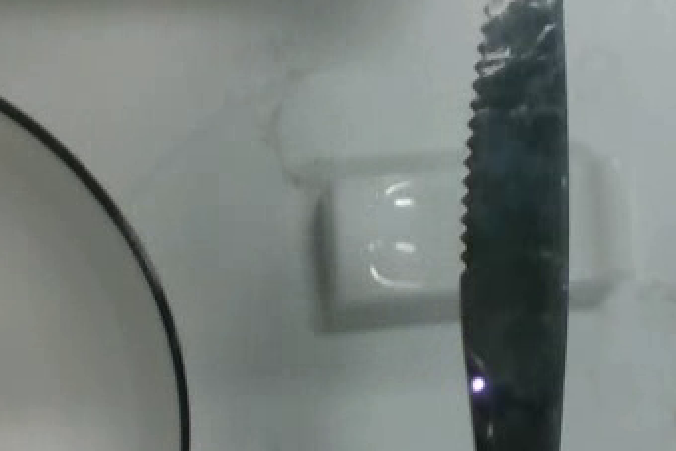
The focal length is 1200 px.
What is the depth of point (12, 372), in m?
0.294
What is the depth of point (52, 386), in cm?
29.4
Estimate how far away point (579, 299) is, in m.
0.303
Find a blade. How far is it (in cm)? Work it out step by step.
Pixel: (515, 203)
Opposite edges: (466, 219), (566, 220)
Apparent size = sqrt((566 - 466)^2 + (220 - 219)^2) = 100 px
Real size: about 1.4 cm
Distance = focal length * real size / apparent size = 1200 * 1.4 / 100 = 16.8 cm
